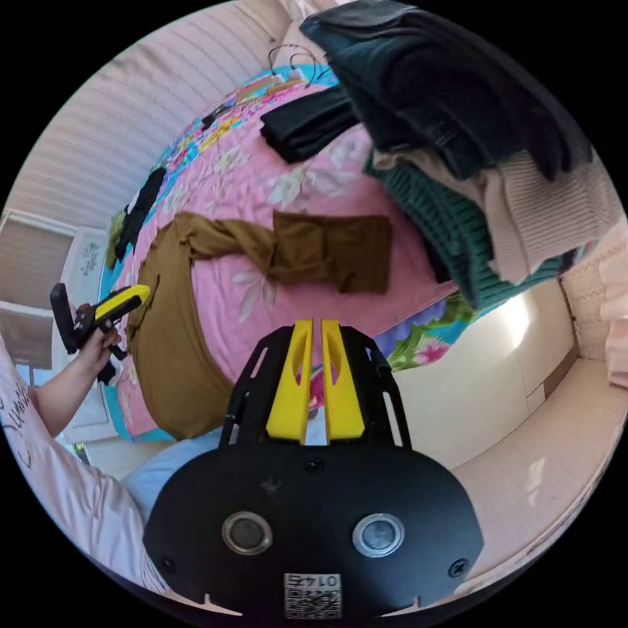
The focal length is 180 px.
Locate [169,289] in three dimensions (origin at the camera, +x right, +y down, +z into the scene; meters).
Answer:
(-0.341, -0.073, 0.348)

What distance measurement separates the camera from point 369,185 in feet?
0.699

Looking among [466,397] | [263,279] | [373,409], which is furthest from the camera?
[466,397]

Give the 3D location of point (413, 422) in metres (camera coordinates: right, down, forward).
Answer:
(0.448, 0.463, 0.689)

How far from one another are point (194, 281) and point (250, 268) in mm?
149

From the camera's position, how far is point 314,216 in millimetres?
223

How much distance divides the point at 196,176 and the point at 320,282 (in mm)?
567

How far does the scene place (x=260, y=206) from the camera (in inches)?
10.94

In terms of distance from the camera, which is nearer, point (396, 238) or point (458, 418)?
point (396, 238)

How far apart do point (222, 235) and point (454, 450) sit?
118.9 centimetres

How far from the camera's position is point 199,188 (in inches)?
14.59

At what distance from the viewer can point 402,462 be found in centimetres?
4.2

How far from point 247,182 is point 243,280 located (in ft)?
0.757

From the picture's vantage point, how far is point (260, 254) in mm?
257

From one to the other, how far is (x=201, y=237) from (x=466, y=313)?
1.507 feet

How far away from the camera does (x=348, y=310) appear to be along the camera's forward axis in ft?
0.702

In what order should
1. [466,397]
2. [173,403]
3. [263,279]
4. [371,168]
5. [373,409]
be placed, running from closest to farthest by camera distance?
1. [373,409]
2. [371,168]
3. [263,279]
4. [173,403]
5. [466,397]

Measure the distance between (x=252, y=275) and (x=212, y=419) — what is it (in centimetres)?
30.8

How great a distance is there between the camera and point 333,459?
4.5 cm

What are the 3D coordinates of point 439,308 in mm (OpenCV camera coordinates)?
(146, -14, 187)

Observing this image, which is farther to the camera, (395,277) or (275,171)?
(275,171)

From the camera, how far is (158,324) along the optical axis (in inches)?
13.94

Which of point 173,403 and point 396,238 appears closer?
point 396,238
